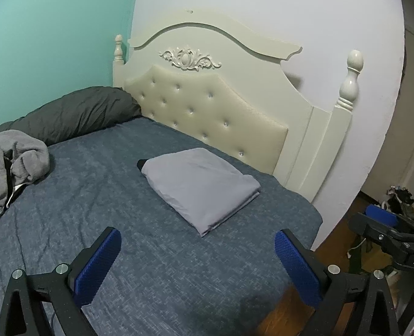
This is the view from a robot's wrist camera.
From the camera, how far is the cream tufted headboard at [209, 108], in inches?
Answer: That's 30.8 inches.
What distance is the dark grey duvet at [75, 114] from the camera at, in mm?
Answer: Approximately 775 millimeters.
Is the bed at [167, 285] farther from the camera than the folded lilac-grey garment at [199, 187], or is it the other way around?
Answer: That's the folded lilac-grey garment.
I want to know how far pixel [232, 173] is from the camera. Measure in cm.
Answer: Depth: 61.9 centimeters.
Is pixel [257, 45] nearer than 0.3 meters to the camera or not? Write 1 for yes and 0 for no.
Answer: 0
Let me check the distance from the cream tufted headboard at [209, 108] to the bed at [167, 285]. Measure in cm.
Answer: That's roughly 68.3 centimeters.
